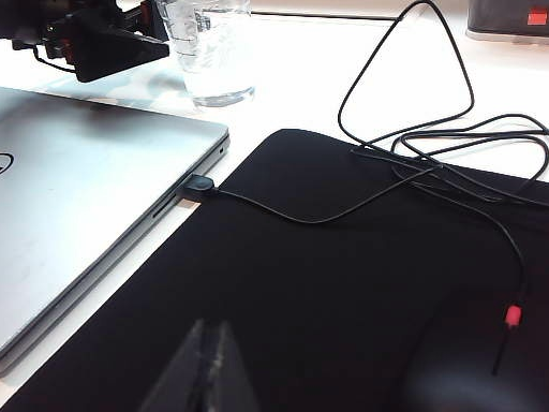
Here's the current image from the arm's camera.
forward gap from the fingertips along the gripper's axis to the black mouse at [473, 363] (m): 0.058
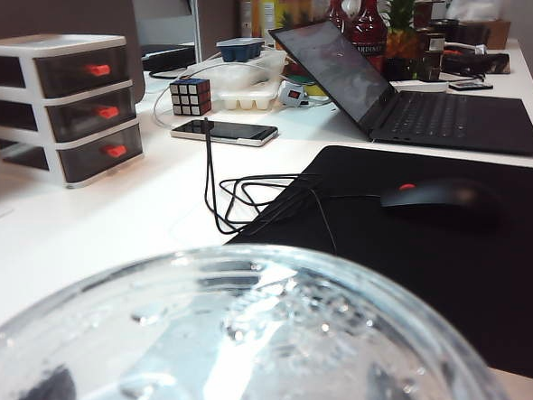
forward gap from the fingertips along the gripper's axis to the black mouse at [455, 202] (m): 0.269
